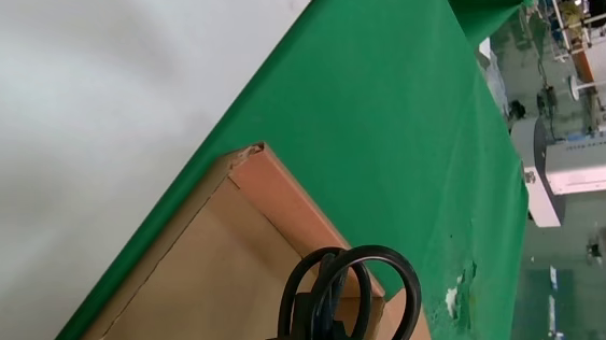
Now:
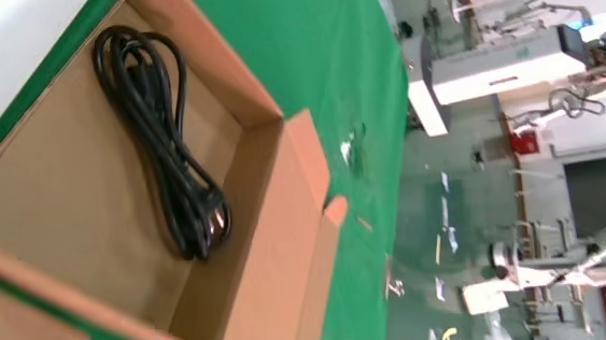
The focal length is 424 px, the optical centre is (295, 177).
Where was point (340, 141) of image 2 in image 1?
[445, 289]
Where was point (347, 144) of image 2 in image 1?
[453, 292]
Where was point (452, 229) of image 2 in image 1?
[560, 335]
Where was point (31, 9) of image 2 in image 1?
[114, 202]
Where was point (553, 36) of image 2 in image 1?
out of view
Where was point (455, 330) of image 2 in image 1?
out of view
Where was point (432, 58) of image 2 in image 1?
[546, 143]
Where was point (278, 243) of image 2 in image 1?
out of view
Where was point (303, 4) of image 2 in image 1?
[416, 132]
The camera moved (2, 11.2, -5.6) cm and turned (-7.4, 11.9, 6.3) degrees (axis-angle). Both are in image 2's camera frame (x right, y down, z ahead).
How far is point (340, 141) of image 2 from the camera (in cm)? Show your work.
Match in image 1: (445, 289)
Lens distortion: small
With the camera's turn undone = (445, 289) rotated by (7.4, -11.9, -6.3) degrees = (357, 217)
Parallax in y = 217 - 141 = 76 px
Pixels from centre = 217 - 177 = 40 px
Depth = (focal length * move down - pixels from centre * move ahead) / parallax = (424 * 11.2 - 40 * (-5.6)) / 76 = (4748.8 - (-224)) / 76 = 4972.8 / 76 = 65.4 cm
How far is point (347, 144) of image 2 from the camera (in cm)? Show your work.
Match in image 1: (453, 292)
Lens distortion: small
With the camera's turn undone = (453, 292) rotated by (7.4, -11.9, -6.3) degrees = (364, 218)
Parallax in y = 218 - 144 = 74 px
Pixels from centre = 218 - 177 = 41 px
Depth = (focal length * move down - pixels from centre * move ahead) / parallax = (424 * 11.2 - 41 * (-5.6)) / 74 = (4748.8 - (-229.6)) / 74 = 4978.4 / 74 = 67.3 cm
